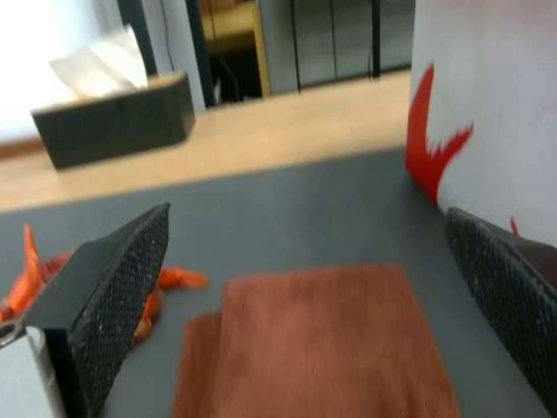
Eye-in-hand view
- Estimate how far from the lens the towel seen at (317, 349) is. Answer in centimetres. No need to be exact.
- The towel seen at (317, 349) sits about 20 centimetres away.
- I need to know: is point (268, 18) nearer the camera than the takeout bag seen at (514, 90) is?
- no
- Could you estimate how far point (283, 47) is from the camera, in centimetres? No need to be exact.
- 255 centimetres or so.
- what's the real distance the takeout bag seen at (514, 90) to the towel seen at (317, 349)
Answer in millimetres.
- It's about 148 millimetres.
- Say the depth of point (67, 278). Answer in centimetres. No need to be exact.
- Somewhere near 8 centimetres.
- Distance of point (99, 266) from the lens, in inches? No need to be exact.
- 3 inches.
